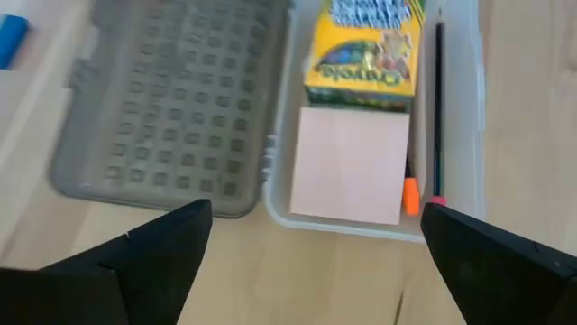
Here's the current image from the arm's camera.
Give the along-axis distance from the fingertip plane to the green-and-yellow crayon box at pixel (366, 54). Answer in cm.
The green-and-yellow crayon box at pixel (366, 54) is 10 centimetres ahead.

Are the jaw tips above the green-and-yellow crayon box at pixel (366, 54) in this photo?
No.

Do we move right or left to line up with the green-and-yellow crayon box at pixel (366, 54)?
Right for the green-and-yellow crayon box at pixel (366, 54).

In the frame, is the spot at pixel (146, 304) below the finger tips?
Yes.

